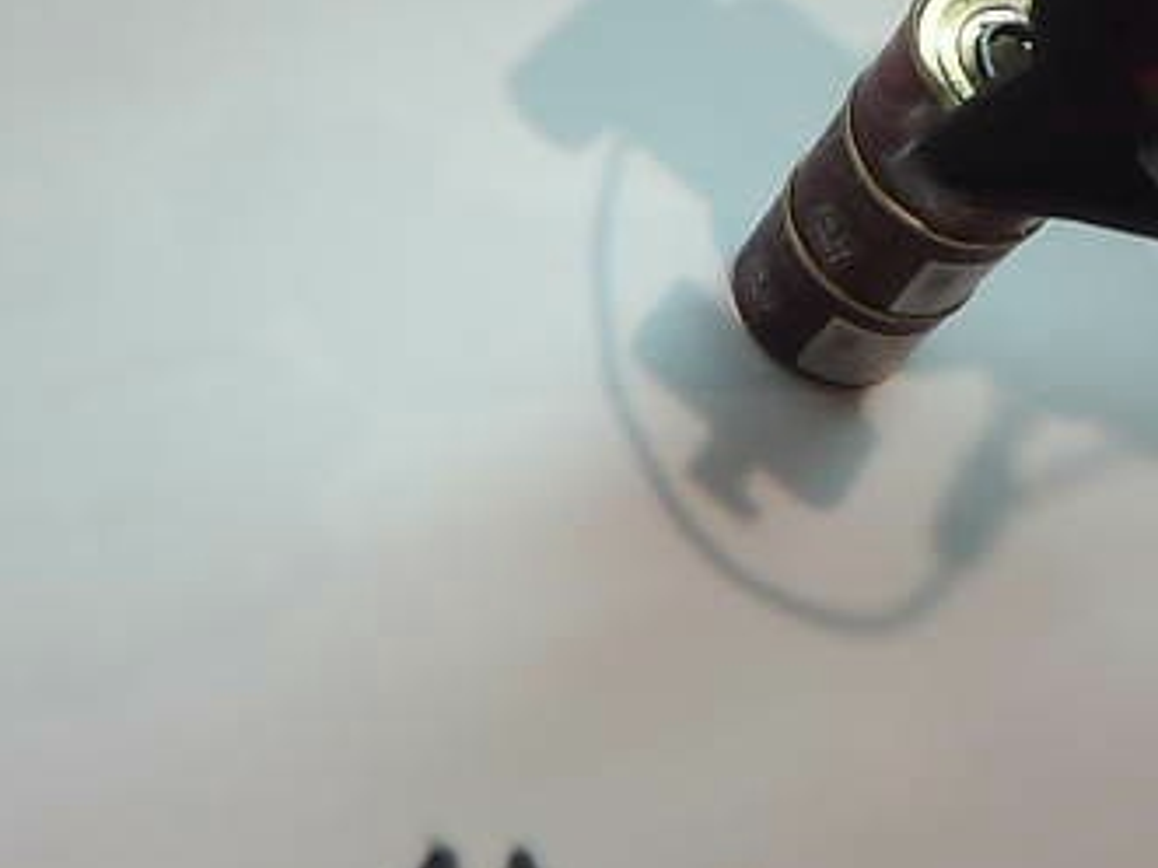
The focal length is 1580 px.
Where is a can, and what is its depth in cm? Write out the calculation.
Location: (869, 253)
Edges: (836, 115), (1020, 243)
Size in pixels = sqrt((1020 - 836)^2 + (243 - 115)^2) = 224 px
Real size ≈ 5.0 cm
Depth = focal length * real size / size in pixels = 1580 * 5.0 / 224 = 35.3 cm
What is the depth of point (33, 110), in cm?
37.4
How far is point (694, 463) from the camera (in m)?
0.382
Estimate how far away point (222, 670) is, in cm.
31.9
